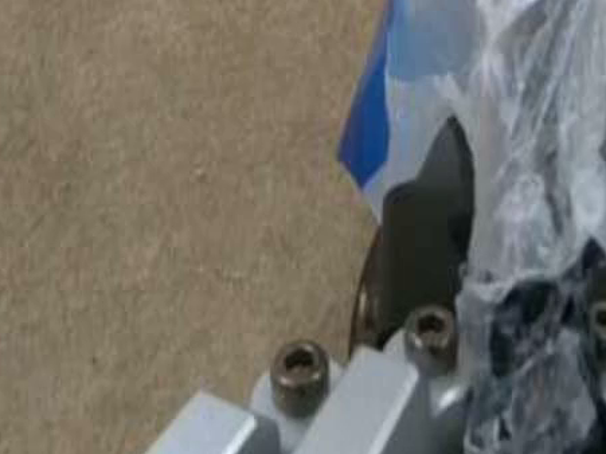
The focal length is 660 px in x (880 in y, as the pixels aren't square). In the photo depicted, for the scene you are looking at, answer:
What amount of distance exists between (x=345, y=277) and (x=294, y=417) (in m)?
0.320

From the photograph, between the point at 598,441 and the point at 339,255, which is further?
the point at 339,255

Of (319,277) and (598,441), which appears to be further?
(319,277)

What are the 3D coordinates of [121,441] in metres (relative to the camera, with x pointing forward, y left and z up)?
(0.383, 0.096, -0.087)

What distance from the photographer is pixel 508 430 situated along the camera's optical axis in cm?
9.8

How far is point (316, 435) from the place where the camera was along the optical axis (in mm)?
82

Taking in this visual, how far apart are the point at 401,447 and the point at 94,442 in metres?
0.328

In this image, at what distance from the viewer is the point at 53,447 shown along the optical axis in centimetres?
37.9

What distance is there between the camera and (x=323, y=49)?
1.493ft

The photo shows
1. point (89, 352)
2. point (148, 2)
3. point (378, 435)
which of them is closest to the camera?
point (378, 435)

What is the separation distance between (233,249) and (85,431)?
10.9 cm

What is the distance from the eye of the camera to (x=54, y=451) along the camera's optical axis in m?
0.378

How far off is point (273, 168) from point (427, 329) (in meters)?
0.332

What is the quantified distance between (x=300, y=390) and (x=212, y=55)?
0.366 meters

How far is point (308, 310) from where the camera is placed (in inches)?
16.15

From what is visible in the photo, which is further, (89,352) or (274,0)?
(274,0)

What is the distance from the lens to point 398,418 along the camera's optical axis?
0.083 metres

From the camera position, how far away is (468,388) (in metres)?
0.099

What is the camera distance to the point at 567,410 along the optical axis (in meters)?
0.096

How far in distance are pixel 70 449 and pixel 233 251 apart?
0.118 meters

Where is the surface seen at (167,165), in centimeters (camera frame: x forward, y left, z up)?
(42.3, 8.1, 2.9)

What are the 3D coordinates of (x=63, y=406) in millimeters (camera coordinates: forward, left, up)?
(384, 126, -72)

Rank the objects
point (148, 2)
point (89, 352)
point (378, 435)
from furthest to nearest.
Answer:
point (148, 2) > point (89, 352) > point (378, 435)
